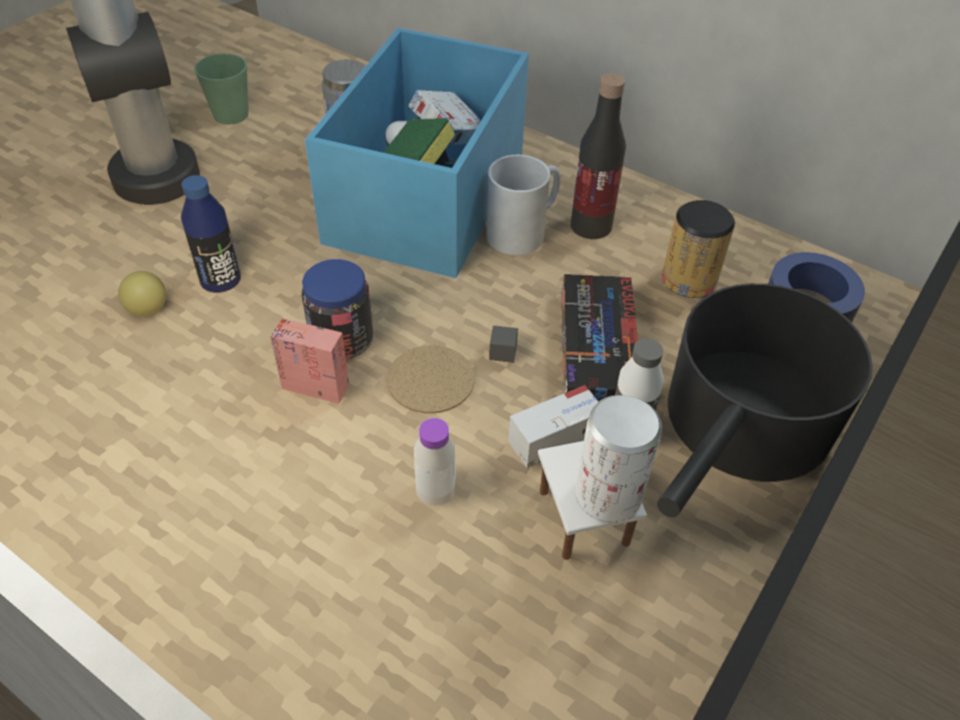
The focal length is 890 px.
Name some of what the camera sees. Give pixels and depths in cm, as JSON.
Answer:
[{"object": "cup", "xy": [226, 91], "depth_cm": 135.8}, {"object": "ball", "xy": [142, 293], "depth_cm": 108.5}]

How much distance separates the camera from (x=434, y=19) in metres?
1.789

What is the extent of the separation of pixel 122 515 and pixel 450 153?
729 mm

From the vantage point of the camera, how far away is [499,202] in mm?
1162

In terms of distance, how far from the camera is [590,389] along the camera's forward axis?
101.3 cm

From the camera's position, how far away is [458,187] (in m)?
1.080

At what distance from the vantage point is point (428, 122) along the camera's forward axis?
46.86 inches

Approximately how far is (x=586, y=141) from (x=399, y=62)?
1.119 ft

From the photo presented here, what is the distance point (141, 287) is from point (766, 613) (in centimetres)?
79.8

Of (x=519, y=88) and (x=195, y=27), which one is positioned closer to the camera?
(x=519, y=88)

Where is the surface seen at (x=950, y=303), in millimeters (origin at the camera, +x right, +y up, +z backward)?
(1344, 161, -2529)

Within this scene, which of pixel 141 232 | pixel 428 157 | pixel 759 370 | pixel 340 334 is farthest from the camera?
pixel 141 232

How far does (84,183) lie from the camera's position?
1.302 metres

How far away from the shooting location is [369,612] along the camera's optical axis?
2.836 feet

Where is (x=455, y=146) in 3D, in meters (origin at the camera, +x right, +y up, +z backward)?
(-0.038, 0.332, -1.379)

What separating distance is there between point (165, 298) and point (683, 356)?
2.103 ft

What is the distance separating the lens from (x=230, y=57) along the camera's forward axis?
1.391 metres

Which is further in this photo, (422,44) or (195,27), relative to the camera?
(195,27)
